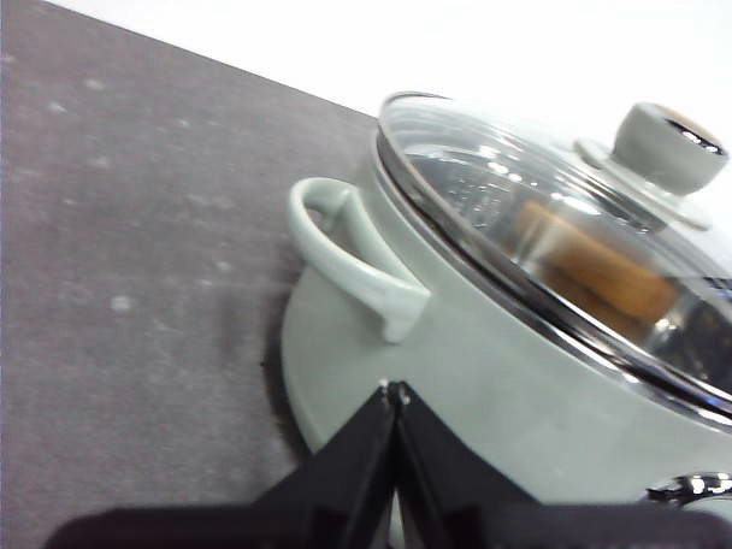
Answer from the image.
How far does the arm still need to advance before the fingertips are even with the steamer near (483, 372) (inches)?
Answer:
1.7 inches
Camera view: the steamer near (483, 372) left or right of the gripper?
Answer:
right
